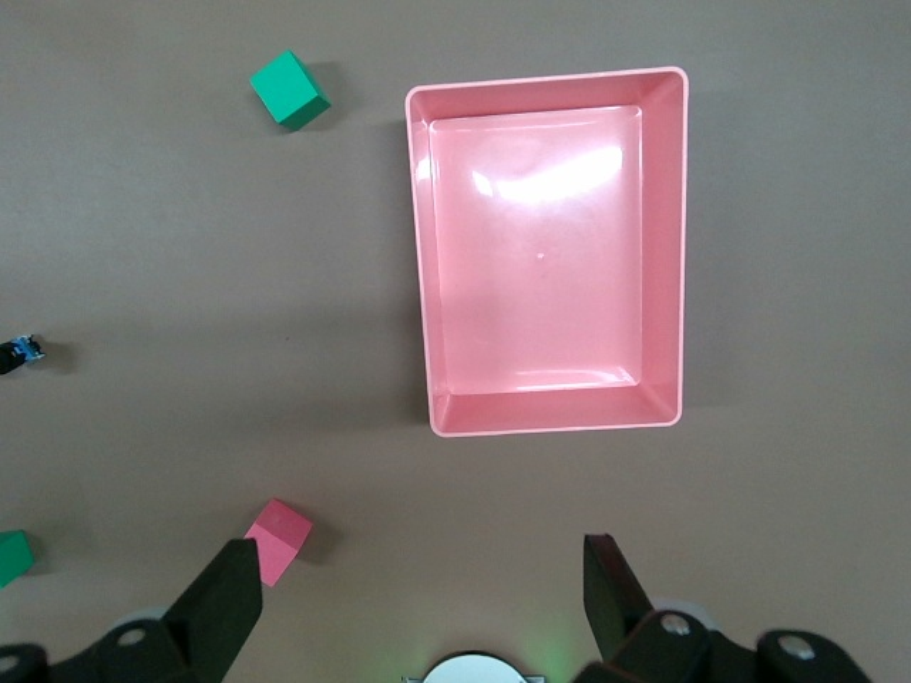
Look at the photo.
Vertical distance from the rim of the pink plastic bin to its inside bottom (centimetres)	8.9
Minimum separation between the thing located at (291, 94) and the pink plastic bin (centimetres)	8.8
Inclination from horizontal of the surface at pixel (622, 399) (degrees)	85
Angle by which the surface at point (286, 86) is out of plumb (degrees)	88
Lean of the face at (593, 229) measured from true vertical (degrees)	89
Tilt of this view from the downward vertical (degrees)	13
